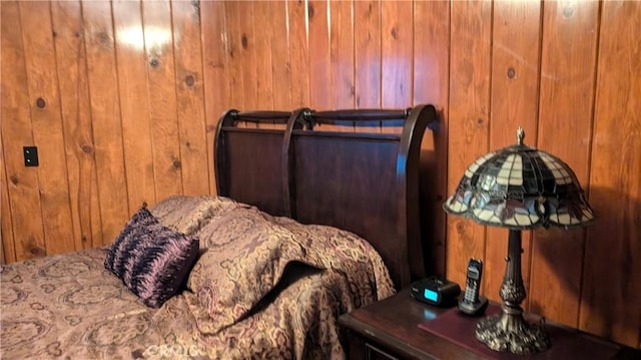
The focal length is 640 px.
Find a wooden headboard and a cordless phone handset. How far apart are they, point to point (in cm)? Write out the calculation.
Wooden headboard: pixel (333, 173), depth ≈ 259.0 cm
Cordless phone handset: pixel (473, 290), depth ≈ 206.6 cm
Offset in the image plane ≈ 58.3 cm
Depth offset = 259.0 - 206.6 = 52.4 cm
Distance = √(offset in the image plane² + depth offset²) = √(58.3² + 52.4²) = 78.4 cm
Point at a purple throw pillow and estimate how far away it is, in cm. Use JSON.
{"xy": [151, 258], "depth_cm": 244.8}
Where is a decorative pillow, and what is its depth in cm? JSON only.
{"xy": [240, 269], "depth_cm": 220.8}
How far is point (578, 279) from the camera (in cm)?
202.4
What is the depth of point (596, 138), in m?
1.942
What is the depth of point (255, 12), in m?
3.204
